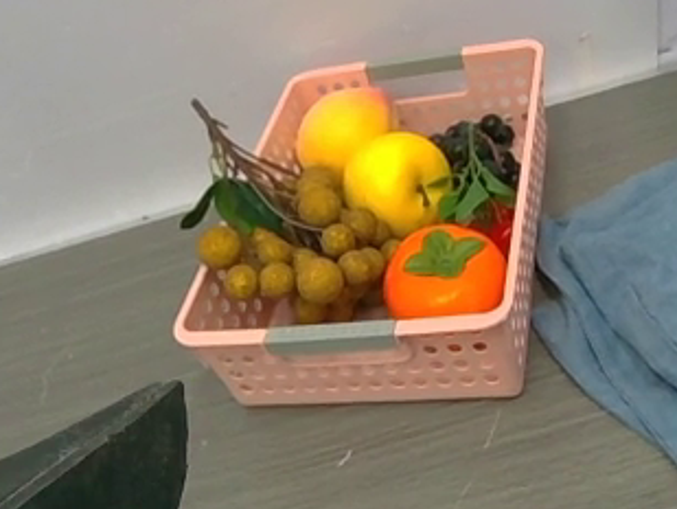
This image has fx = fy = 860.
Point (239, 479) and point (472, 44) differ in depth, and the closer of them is point (239, 479).
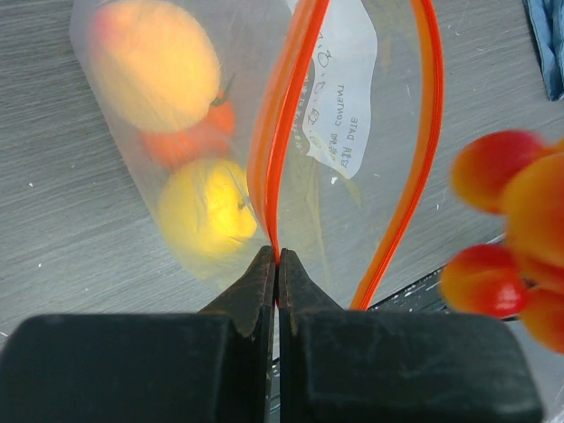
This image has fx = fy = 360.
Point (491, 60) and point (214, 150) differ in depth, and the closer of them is point (214, 150).
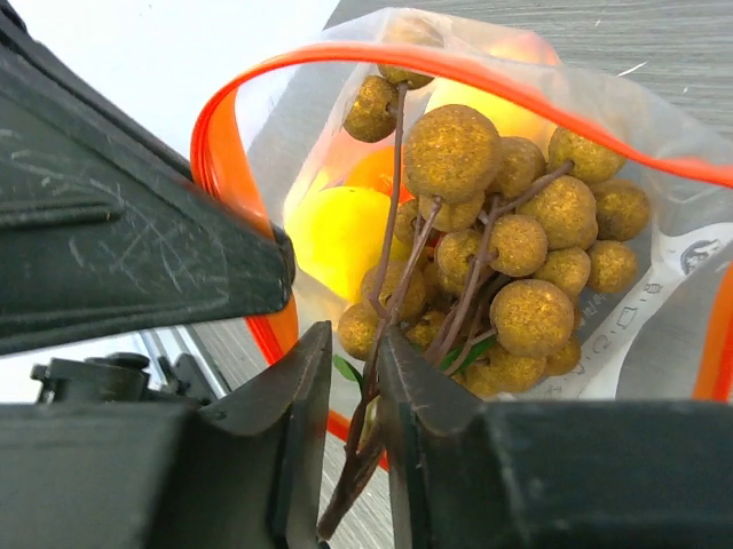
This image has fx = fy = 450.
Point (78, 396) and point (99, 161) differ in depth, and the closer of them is point (99, 161).
